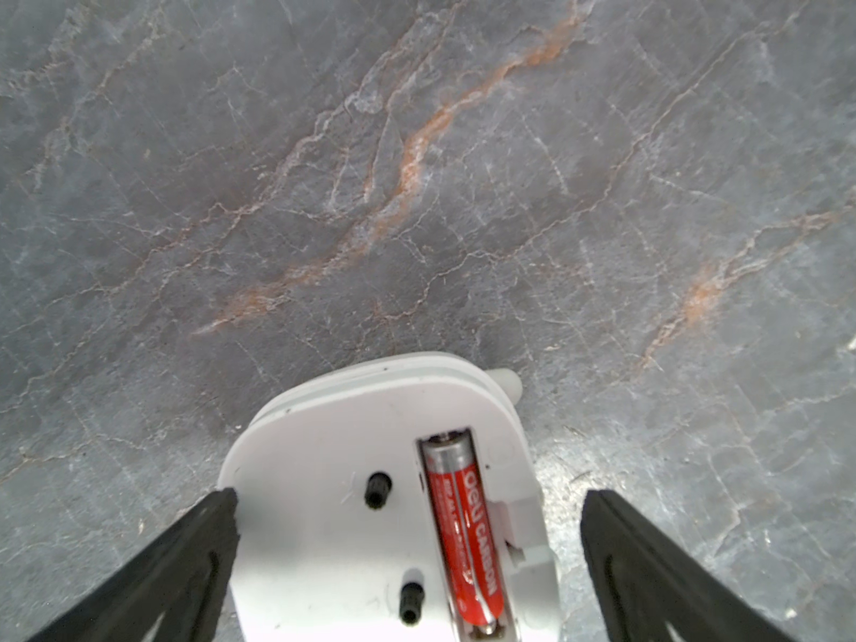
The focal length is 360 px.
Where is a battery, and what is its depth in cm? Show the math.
Position in the image: (454, 478)
Endpoints: (440, 540), (490, 529)
Size in the image = sqrt((490 - 440)**2 + (540 - 529)**2) = 51 px
Real size ~ 1.3 cm
Distance from the camera = focal length * real size / size in the image = 360 * 1.3 / 51 = 9.2 cm
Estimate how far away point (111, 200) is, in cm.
13.5
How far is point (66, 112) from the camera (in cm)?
13.5
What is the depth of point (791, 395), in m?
0.13
